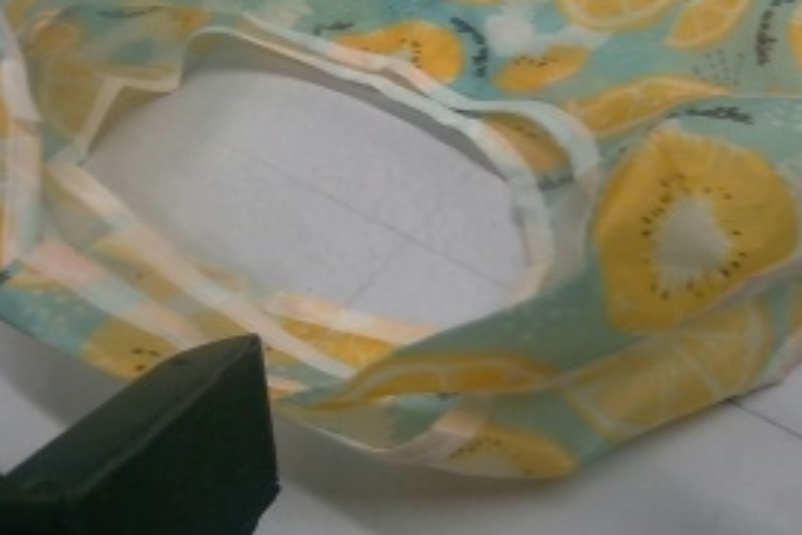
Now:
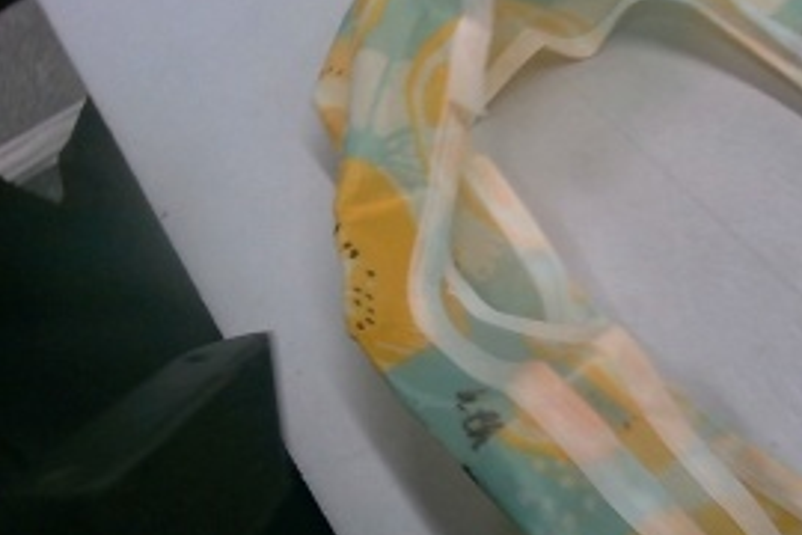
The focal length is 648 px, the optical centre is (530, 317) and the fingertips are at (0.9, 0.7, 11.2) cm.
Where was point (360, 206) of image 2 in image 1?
out of view
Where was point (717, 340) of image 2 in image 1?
[268, 239]
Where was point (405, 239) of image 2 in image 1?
out of view
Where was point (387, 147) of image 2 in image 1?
out of view
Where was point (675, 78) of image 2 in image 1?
[239, 88]
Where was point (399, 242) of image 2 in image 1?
out of view
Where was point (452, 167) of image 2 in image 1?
[33, 166]
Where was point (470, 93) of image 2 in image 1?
[25, 108]
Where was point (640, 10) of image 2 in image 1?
[204, 48]
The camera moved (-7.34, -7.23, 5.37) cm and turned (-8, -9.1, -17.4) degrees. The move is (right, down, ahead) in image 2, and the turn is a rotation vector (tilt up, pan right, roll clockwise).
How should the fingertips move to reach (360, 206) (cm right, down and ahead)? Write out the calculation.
In image 1: out of view, so can't triangulate
Depth ≈ 12.3 cm
Right of the camera = (x - centre x) × depth / focal length = (360 - 530) × 12.3 / 648 = -3.2 cm
Down from the camera = (y - centre y) × depth / focal length = (206 - 317) × 12.3 / 648 = -2.1 cm
From the fingertips = (right, down, depth) - fingertips = (-3.2, -2.1, 12.3) - (0.9, 0.7, 11.2) = (-4.1, -2.8, 1.1) cm
Between the fingers? no
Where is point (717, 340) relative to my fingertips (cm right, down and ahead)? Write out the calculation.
In image 1: (268, 239)
Lens distortion: small
With the camera's turn undone = (268, 239) rotated by (8, 9.1, 17.4) degrees = (421, 93)
Shift in x = 421 - 717 = -296 px
Pixels from centre = 421 - 530 = -109 px
Depth = (focal length × move right - pixels from centre × move ahead) / shift = (648 × (-7.34) - (-109) × 5.37) / (-296) = (-4756.32 - (-585.33)) / (-296) = -4170.99 / (-296) = 14.1 cm
Right of the camera = (x - centre x) × depth / focal length = (717 - 530) × 14.1 / 648 = 4.1 cm
Down from the camera = (y - centre y) × depth / focal length = (340 - 317) × 14.1 / 648 = 0.5 cm
From the fingertips = (right, down, depth) - fingertips = (4.1, 0.5, 14.1) - (0.9, 0.7, 11.2) = (3.2, -0.2, 2.9) cm
Between the fingers? no
